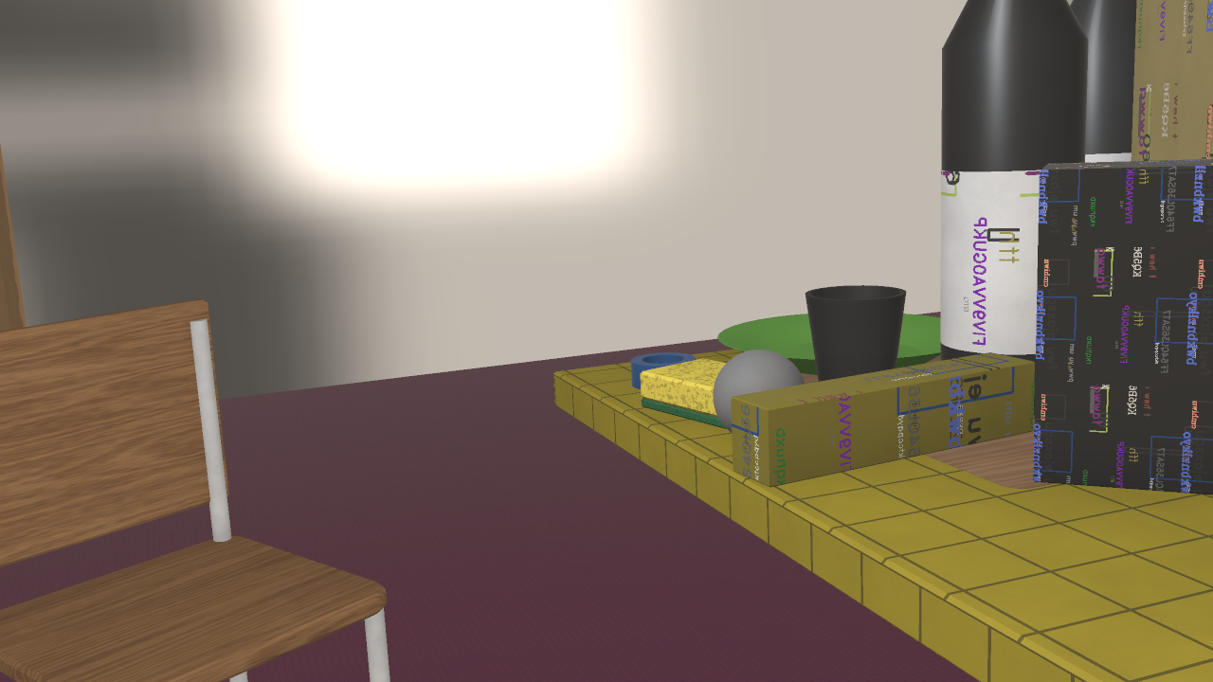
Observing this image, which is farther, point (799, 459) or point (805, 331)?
point (805, 331)

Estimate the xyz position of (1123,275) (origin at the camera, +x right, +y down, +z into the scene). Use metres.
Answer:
(0.256, -0.033, 0.580)

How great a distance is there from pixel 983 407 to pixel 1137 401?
4.34 inches

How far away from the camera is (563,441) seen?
4091 millimetres

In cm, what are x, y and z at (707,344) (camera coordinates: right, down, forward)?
(49.1, 1.6, 570.4)

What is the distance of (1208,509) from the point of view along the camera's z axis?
565 mm

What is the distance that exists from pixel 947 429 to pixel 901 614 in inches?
7.55

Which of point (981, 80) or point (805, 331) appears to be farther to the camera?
point (805, 331)

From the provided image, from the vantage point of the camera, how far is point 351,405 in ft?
15.69

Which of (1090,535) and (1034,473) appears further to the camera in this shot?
(1034,473)

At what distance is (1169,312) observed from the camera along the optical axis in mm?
575

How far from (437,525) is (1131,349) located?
2.85m

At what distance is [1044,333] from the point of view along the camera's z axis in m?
0.60

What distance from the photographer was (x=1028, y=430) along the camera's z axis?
0.71 m

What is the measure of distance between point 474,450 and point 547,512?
74.9 cm

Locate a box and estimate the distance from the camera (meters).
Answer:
(879, 417), 0.655 meters

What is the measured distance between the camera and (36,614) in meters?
1.63

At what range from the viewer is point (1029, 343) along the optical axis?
0.74 m
